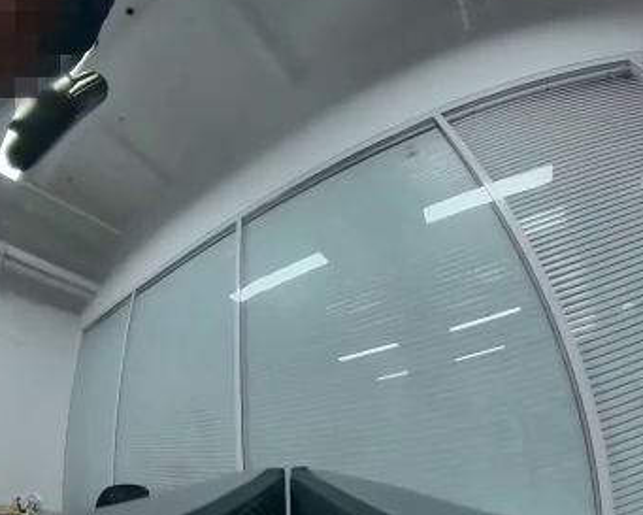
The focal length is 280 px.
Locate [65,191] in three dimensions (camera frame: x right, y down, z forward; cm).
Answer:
(-260.2, -85.1, 235.8)

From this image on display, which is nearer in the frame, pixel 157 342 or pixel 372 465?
pixel 372 465

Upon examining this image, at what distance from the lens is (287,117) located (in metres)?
1.910

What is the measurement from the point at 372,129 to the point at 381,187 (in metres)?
0.409

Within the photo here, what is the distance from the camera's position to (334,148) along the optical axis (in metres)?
1.467

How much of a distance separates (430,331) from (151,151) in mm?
2663

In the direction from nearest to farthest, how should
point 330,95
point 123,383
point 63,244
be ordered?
1. point 123,383
2. point 330,95
3. point 63,244

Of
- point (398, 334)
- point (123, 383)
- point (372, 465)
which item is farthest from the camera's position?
point (123, 383)

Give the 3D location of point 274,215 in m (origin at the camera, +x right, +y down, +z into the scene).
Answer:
(-0.231, -0.211, 1.436)

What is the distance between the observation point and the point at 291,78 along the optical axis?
2.137m

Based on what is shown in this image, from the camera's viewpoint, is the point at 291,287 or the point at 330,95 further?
the point at 330,95

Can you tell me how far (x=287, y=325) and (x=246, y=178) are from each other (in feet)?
3.524

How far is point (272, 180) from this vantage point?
5.219ft

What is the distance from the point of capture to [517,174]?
0.930 meters

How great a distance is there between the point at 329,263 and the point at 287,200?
0.491m

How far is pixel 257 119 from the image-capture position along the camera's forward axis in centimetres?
215.9

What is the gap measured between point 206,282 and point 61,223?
2454 mm

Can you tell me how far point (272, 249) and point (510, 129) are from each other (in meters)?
1.109

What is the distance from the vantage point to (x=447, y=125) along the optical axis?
1.179 m

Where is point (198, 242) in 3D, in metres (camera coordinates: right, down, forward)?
(-0.720, -0.111, 1.624)

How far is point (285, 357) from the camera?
98.5 cm

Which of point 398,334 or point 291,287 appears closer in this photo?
point 398,334

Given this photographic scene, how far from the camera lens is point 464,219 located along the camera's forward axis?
940 mm
